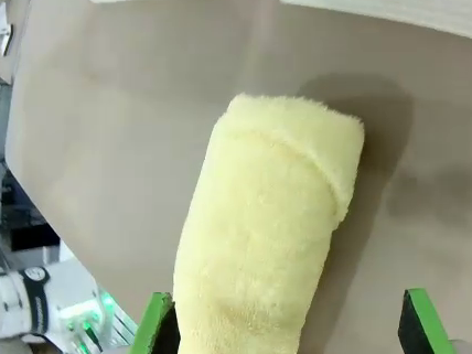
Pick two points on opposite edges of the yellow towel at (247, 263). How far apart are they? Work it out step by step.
Actual span ≈ 7.6 cm
Opposite edges: (179, 243), (317, 284)
Span in pixels = √((317 − 179)² + (284 − 243)²) = 144 px
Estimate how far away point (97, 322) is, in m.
0.659
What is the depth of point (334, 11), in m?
0.227
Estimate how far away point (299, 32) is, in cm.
24.3
